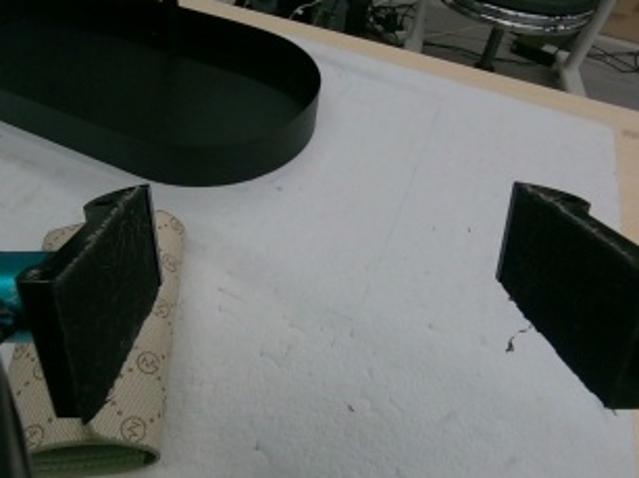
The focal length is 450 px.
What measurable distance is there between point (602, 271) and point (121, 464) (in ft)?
0.527

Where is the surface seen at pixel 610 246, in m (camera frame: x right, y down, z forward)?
(0.050, 0.001, 0.080)

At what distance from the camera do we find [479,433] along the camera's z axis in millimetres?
185

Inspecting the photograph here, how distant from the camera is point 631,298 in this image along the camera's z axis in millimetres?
75

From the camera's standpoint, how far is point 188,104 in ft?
1.027

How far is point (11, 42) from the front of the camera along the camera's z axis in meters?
0.345

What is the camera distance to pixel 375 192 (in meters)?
0.275

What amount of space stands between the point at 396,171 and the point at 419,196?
2.5cm

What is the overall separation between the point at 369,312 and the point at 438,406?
50 millimetres

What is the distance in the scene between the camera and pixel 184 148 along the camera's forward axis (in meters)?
0.241

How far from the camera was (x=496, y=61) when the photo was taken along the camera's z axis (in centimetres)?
185.3

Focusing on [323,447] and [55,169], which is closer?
[323,447]

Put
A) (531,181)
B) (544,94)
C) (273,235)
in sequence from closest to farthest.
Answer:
1. (273,235)
2. (531,181)
3. (544,94)

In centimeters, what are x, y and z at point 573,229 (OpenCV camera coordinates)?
(4.8, -0.2, 8.8)

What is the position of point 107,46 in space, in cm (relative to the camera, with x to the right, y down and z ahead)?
(-17.4, -15.8, 35.7)

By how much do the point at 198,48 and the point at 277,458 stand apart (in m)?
0.316

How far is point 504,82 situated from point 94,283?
0.415 meters

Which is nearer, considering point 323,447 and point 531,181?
point 323,447

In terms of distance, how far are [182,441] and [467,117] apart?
29.0 centimetres

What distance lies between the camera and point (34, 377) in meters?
0.152

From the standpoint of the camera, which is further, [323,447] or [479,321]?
[479,321]

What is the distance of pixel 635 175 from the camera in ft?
1.123

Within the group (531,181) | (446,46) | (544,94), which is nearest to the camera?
(531,181)
